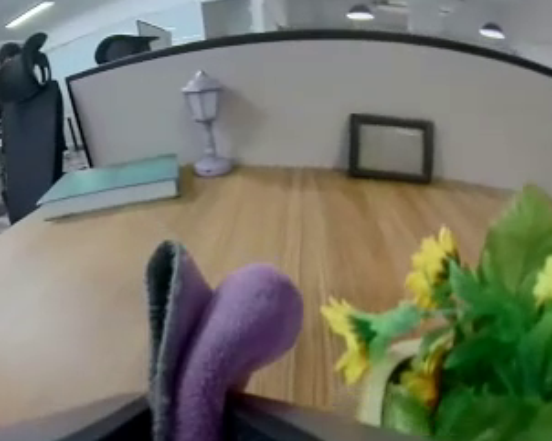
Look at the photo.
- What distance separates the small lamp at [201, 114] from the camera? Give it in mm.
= 468
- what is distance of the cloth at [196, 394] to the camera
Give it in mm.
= 74
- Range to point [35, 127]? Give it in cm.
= 53.7
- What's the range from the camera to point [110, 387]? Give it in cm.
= 14.3
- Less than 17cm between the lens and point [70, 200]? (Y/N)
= N
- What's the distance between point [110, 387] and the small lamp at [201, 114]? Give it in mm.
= 447
